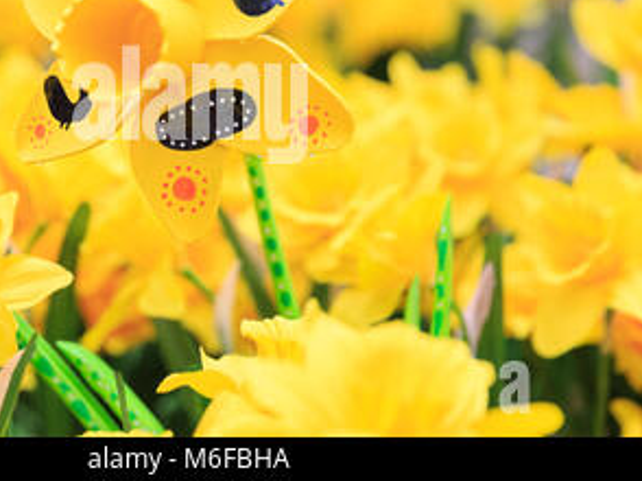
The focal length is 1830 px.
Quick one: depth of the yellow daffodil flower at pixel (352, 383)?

about 0.440 m

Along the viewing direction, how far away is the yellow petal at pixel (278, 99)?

about 0.529 m

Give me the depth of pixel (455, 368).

about 0.439 m

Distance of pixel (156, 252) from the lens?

about 0.651 m

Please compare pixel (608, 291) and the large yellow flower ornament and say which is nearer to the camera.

the large yellow flower ornament

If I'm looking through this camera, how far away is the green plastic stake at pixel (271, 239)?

about 0.558 m

